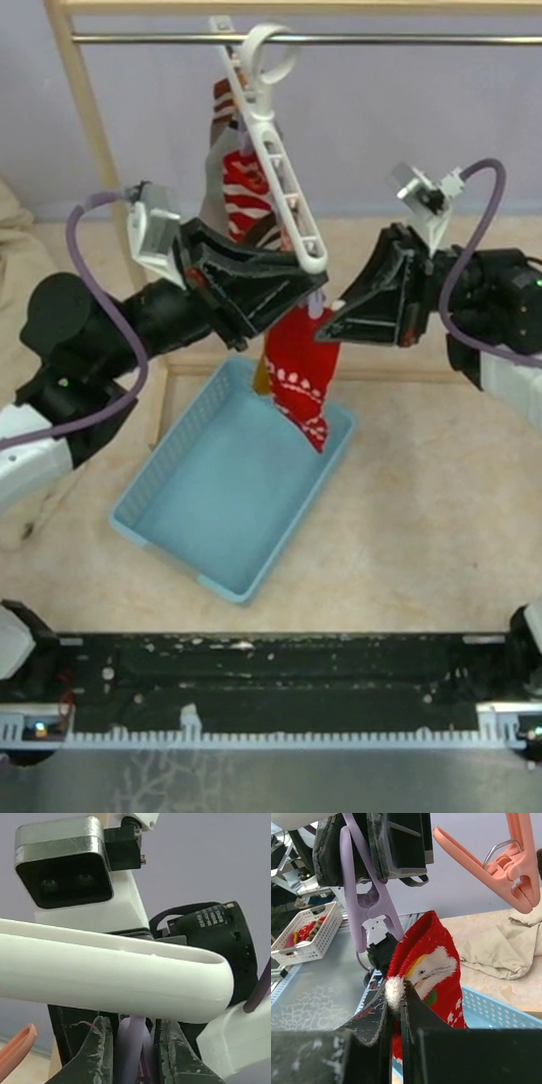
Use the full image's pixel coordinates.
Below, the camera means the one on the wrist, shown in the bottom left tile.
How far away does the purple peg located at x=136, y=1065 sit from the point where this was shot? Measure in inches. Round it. 5 inches
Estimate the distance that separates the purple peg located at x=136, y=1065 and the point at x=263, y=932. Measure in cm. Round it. 60 centimeters
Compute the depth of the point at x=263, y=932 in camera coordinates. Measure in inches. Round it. 27 inches
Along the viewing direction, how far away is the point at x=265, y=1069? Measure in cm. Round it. 79 centimeters
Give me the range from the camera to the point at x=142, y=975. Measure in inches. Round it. 4 inches
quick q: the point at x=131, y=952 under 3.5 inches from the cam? no
